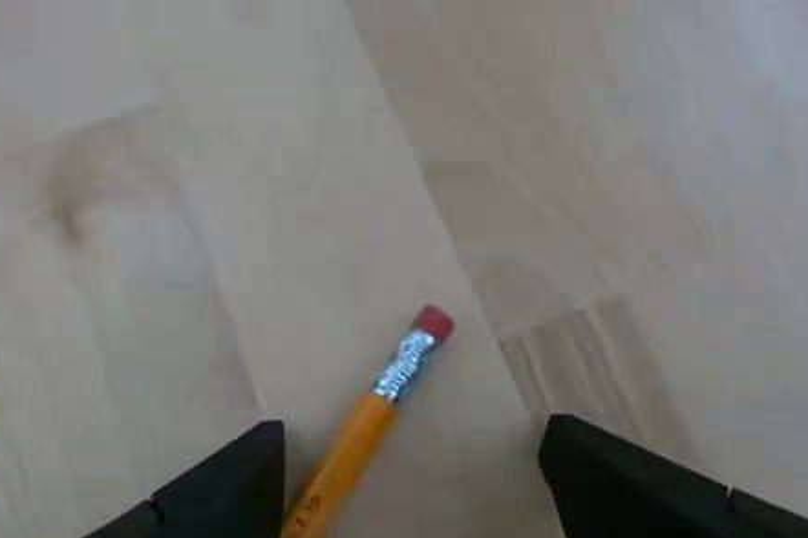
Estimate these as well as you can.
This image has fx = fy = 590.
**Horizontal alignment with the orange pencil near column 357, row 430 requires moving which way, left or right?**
The lateral correction needed for the orange pencil near column 357, row 430 is to the left.

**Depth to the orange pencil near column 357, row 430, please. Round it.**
The orange pencil near column 357, row 430 lies at roughly 7 cm from the camera.

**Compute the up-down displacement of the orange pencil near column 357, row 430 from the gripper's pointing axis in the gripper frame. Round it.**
According to the wrist camera, the orange pencil near column 357, row 430 sits relative to the claw's center line at 2 cm up.

